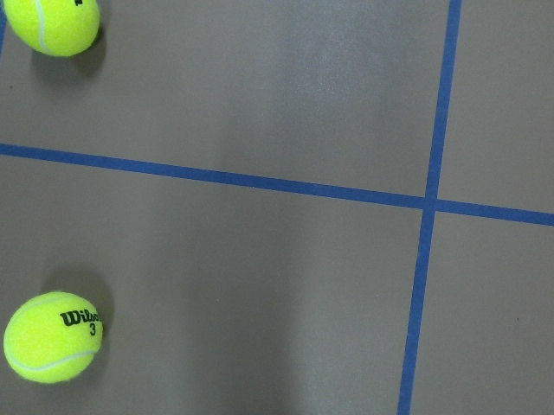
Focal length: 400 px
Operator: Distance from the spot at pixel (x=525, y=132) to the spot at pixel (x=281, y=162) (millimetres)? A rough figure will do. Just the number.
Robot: 207
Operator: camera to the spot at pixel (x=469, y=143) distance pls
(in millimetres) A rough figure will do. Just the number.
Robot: 338
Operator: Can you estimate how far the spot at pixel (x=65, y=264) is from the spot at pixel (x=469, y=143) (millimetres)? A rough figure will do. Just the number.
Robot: 368
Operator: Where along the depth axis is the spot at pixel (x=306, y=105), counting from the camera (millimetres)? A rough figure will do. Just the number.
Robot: 348
